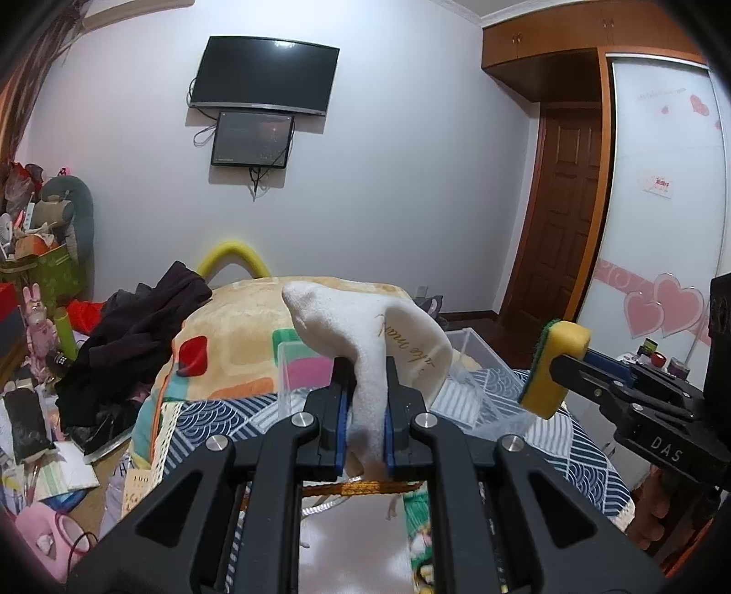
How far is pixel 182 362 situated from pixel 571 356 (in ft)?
2.083

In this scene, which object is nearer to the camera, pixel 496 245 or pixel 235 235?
pixel 235 235

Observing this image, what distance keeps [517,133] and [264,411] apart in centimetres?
247.7

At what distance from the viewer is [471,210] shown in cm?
188.6

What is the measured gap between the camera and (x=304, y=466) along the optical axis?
6.4cm

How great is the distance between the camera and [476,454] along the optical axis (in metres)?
0.066

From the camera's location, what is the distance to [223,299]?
70.1 cm

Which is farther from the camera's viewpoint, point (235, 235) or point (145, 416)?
point (235, 235)

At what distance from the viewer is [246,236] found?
139.7 cm

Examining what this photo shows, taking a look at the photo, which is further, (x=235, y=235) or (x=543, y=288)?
(x=543, y=288)

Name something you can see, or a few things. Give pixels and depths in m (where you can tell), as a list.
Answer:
- clear plastic bin (475,356)
- white sock (365,333): 0.099 m
- wooden door (566,219): 1.637 m
- television (265,75): 1.017 m
- smaller screen (252,139): 1.145 m

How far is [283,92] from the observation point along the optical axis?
1097mm

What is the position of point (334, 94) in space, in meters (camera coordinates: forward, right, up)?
(1.248, -0.177, 1.104)

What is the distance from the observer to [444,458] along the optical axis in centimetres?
6.1

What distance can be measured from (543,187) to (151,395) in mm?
2554

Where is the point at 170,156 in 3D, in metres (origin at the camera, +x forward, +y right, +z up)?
(1.054, -1.011, 0.718)

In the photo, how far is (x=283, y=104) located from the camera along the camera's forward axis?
112.4 cm

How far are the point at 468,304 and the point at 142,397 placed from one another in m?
2.256
